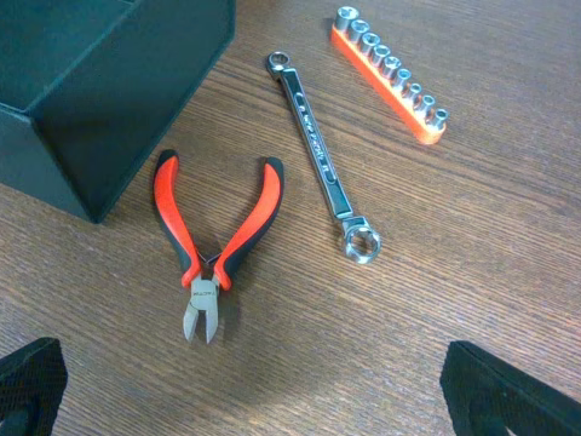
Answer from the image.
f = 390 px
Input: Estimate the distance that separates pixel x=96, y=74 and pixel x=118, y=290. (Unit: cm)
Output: 10.1 centimetres.
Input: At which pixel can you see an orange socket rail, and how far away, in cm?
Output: x=387, y=63, 26.9 centimetres
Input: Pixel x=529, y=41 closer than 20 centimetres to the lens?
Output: No.
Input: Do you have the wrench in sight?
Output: Yes.
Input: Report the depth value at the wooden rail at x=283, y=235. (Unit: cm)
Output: I don't see any wooden rail in this image.
